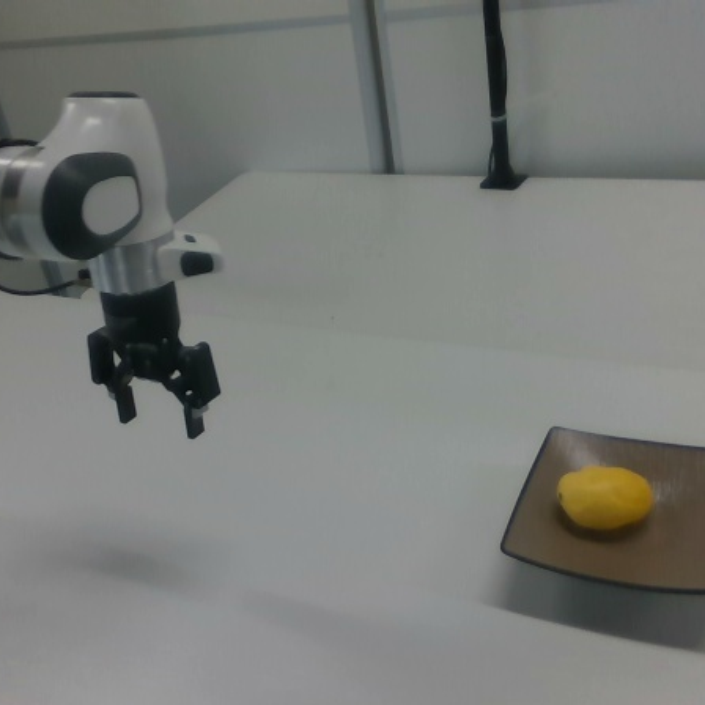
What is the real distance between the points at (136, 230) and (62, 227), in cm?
10.5
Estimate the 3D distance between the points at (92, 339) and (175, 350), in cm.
10.4
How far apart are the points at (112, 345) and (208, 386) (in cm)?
11.2
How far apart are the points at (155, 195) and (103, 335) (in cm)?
18.2
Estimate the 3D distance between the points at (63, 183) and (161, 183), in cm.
13.0
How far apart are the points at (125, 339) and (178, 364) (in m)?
0.065
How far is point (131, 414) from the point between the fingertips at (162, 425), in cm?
4.4
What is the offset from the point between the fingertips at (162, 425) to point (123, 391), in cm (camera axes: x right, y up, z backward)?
-4.3, 3.7, -0.4
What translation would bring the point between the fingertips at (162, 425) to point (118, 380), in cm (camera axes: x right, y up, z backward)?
-4.3, 4.9, 2.2
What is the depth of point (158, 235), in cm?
89.8
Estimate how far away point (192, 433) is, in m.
0.984
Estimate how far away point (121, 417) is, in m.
1.029
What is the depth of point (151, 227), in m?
0.891
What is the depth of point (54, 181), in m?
0.779
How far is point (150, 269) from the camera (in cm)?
90.1
